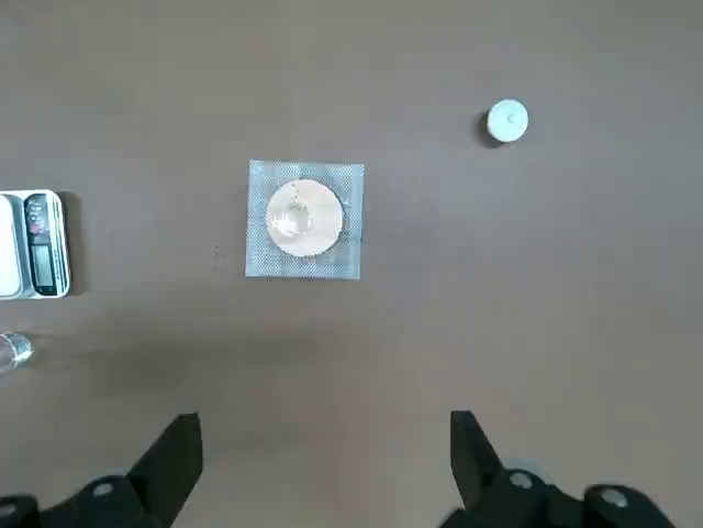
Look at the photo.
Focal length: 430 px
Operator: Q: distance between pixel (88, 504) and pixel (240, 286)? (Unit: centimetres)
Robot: 52 centimetres
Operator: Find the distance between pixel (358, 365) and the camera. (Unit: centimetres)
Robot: 61 centimetres
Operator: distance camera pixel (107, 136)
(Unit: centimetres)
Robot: 59 centimetres
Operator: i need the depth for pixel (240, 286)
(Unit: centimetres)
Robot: 60 centimetres
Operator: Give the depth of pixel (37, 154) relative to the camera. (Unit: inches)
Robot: 23 inches
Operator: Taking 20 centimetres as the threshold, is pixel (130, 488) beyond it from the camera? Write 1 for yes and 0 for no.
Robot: 0
